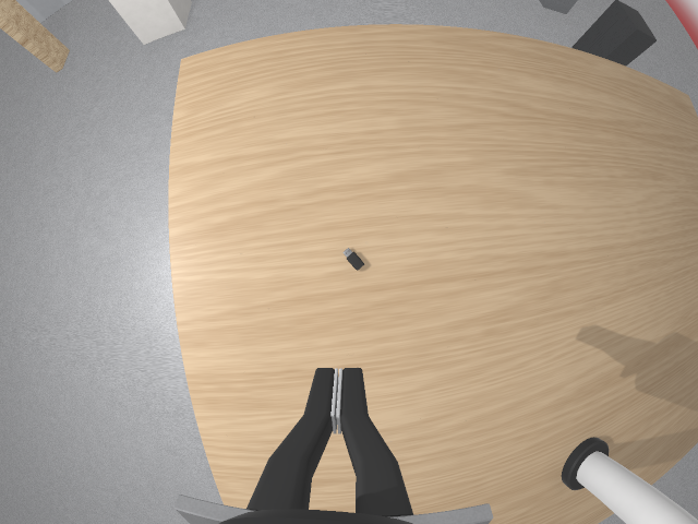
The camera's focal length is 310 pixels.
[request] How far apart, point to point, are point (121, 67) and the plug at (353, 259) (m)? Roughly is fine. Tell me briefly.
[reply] They're about 1.72 m apart.
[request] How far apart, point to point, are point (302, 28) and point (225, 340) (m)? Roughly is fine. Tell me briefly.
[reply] They're about 1.35 m apart.
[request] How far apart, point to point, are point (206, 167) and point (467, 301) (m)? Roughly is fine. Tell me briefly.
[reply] They're about 0.34 m apart.
